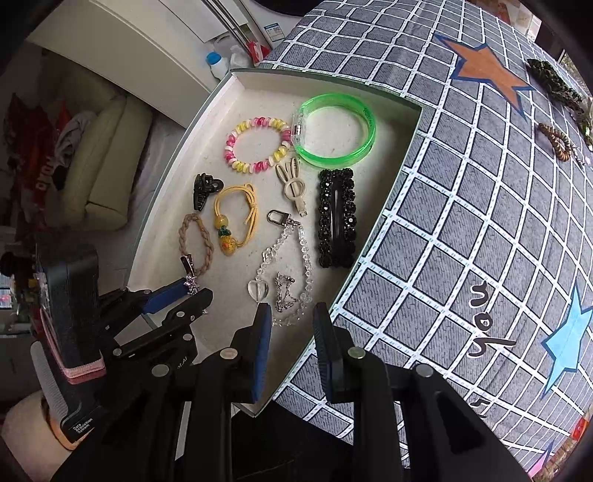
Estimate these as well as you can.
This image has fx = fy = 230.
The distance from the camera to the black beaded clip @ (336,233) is 0.171 m.
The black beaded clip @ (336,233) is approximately 0.028 m in width.
